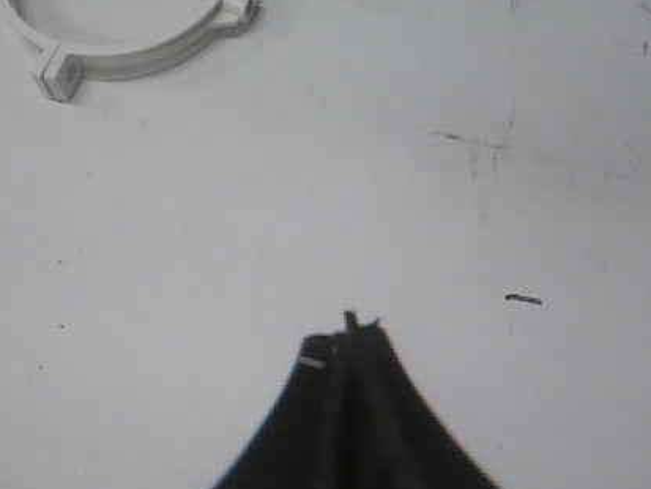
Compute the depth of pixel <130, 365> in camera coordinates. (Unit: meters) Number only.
0.329
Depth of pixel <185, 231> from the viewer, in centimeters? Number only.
35.1
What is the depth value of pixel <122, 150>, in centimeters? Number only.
36.7
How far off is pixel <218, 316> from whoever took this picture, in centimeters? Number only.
33.6
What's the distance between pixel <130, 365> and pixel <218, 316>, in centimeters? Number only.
4.1
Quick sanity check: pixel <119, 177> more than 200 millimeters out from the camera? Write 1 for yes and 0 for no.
1
